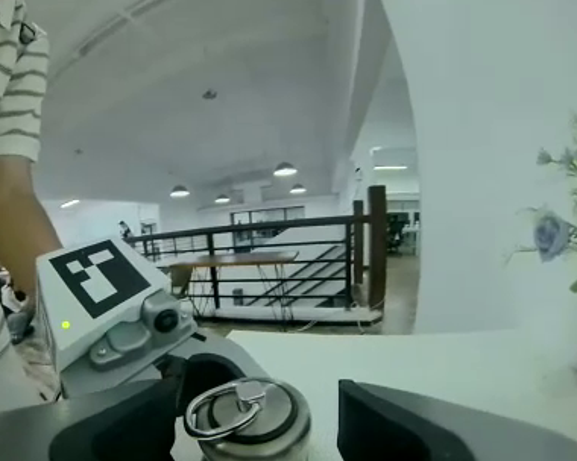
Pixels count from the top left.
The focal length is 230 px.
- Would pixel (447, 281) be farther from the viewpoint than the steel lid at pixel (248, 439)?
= yep
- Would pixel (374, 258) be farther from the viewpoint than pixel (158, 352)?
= yep
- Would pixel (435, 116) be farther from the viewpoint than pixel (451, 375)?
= yep
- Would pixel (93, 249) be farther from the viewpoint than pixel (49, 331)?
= yep
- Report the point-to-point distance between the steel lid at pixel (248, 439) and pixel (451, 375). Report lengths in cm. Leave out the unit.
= 33.8
